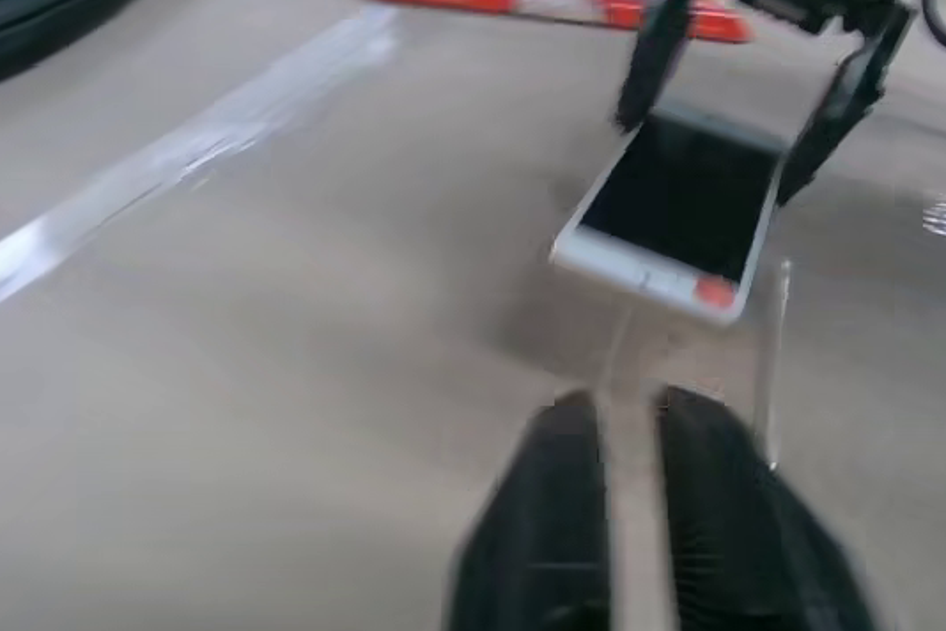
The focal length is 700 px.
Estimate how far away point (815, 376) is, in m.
0.233
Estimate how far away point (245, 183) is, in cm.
25.4
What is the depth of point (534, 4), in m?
0.389
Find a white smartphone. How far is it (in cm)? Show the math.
Location: (670, 225)
Opposite edges: (599, 181), (764, 236)
Apparent size = sqrt((764 - 599)**2 + (236 - 181)**2) = 174 px
True size ~ 5.7 cm
Depth = focal length * true size / apparent size = 700 * 5.7 / 174 = 22.9 cm
